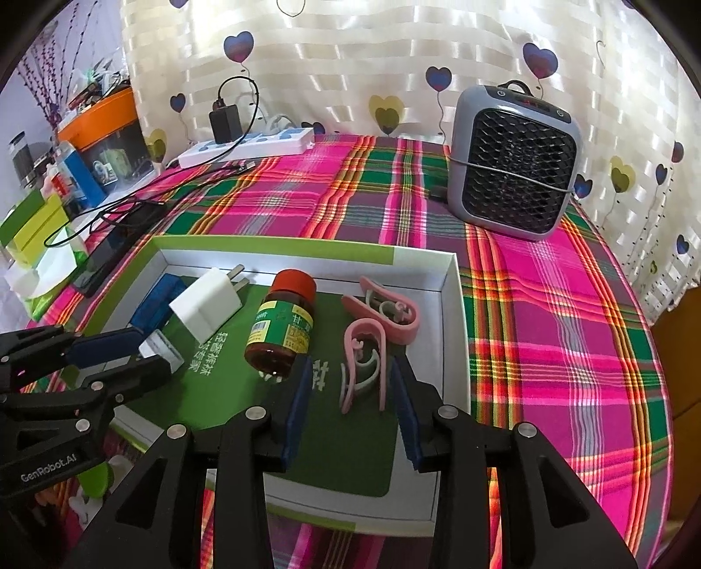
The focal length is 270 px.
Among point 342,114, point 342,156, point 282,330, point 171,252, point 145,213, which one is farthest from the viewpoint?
point 342,114

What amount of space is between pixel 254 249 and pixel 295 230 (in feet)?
0.201

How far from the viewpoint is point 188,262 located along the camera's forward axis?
200mm

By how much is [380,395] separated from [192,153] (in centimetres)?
48.7

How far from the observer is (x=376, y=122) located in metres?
0.396

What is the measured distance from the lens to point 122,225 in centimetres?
25.9

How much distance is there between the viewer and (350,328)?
13.9cm

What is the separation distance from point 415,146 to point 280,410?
42.7 cm

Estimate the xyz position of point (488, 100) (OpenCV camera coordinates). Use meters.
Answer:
(0.104, -0.144, 0.143)

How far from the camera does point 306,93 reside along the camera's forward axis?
0.368m

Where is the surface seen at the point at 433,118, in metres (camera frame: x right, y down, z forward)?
(0.141, -0.292, 0.366)

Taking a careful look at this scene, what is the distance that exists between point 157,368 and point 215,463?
82mm

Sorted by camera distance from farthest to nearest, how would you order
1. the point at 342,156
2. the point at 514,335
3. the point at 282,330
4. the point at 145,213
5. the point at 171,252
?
the point at 342,156 → the point at 145,213 → the point at 171,252 → the point at 514,335 → the point at 282,330

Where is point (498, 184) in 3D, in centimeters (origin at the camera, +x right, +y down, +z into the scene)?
(12.3, -8.9, 18.4)

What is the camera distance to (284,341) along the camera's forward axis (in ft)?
0.397

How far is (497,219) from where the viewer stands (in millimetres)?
204

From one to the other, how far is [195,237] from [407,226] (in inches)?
6.90

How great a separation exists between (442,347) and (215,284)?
0.453 ft

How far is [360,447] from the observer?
115mm

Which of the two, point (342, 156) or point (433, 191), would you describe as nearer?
point (433, 191)

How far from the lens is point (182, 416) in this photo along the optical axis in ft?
0.402

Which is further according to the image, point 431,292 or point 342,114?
point 342,114
